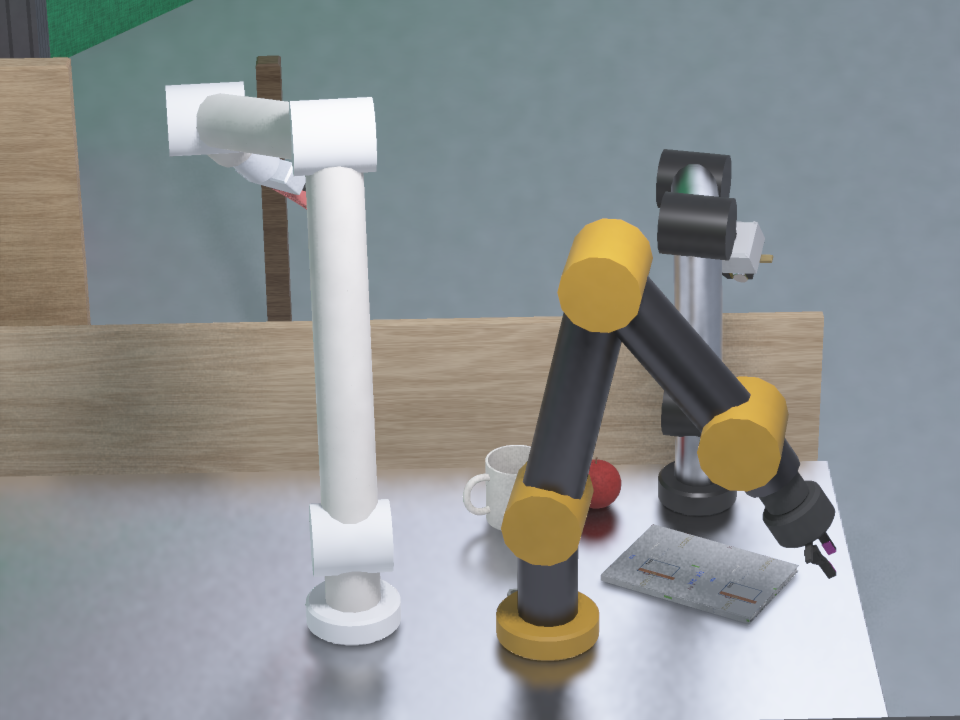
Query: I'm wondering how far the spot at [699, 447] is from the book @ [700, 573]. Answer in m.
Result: approx. 0.40 meters
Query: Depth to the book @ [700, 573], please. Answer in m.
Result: approx. 4.08 meters
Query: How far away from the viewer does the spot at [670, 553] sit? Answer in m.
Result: approx. 4.12 meters
